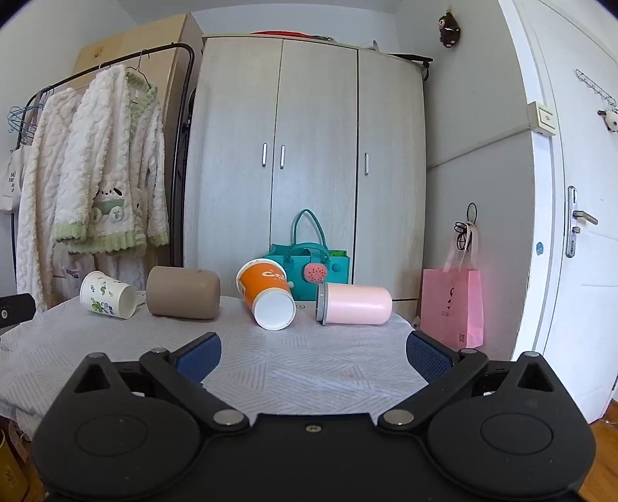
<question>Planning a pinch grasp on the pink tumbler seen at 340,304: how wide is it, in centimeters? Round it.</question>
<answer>Approximately 6 centimeters.</answer>
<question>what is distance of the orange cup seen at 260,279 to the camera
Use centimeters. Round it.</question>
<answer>Approximately 42 centimeters.</answer>
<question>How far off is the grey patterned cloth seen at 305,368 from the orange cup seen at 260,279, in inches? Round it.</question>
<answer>Approximately 7 inches.</answer>
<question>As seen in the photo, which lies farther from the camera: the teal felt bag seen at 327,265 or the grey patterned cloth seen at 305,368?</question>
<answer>The teal felt bag.</answer>
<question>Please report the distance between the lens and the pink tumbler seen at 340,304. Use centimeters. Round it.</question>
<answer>Approximately 41 centimeters.</answer>
